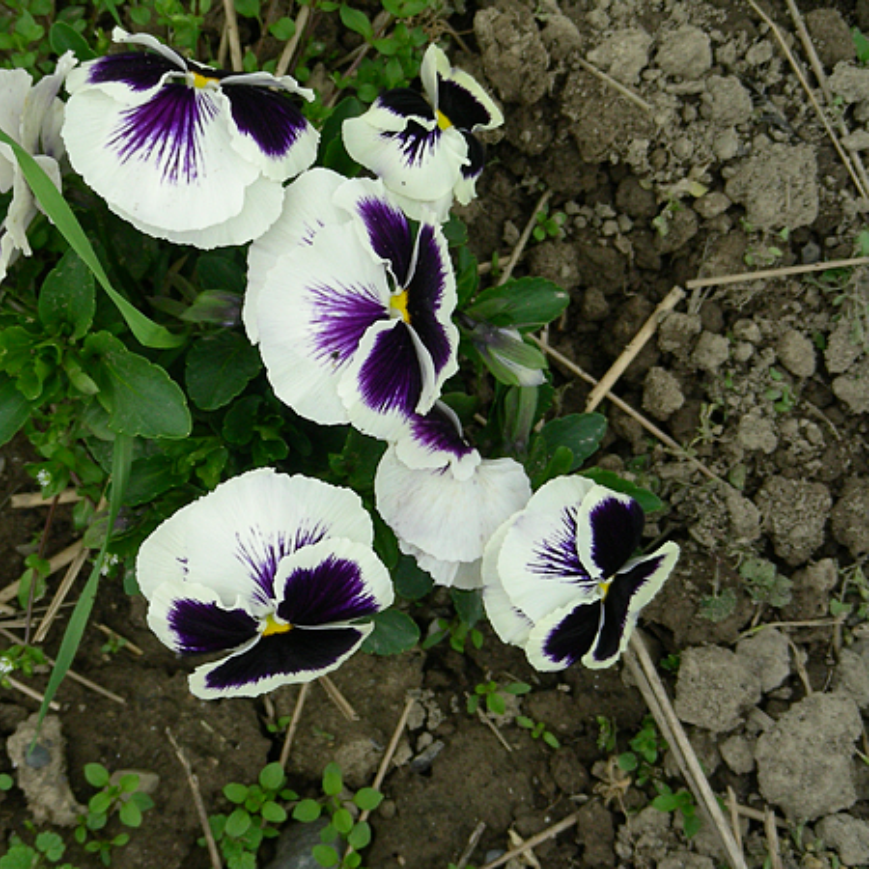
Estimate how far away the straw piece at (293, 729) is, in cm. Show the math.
Endpoints: (305, 683), (280, 766)
Physical span ~ 3.2 cm
Span in the image = sqrt((305 - 280)**2 + (766 - 683)**2) = 87 px
Focal length ~ 1230 px
Distance from the camera = focal length * physical span / span in the image = 1230 * 3.2 / 87 = 45.2 cm
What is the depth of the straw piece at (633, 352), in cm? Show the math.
Endpoints: (682, 287), (585, 409)
Physical span ~ 5.9 cm
Span in the image = sqrt((682 - 585)**2 + (409 - 287)**2) = 156 px
Distance from the camera = focal length * physical span / span in the image = 1230 * 5.9 / 156 = 46.5 cm
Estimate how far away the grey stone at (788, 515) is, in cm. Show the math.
Endpoints: (793, 479), (793, 566)
Physical span ~ 3.2 cm
Span in the image = 566 - 479 = 87 px
Distance from the camera = focal length * physical span / span in the image = 1230 * 3.2 / 87 = 45.2 cm
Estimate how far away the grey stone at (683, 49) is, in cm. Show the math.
Endpoints: (655, 56), (712, 56)
Physical span ~ 2.1 cm
Span in the image = 712 - 655 = 57 px
Distance from the camera = focal length * physical span / span in the image = 1230 * 2.1 / 57 = 45.3 cm
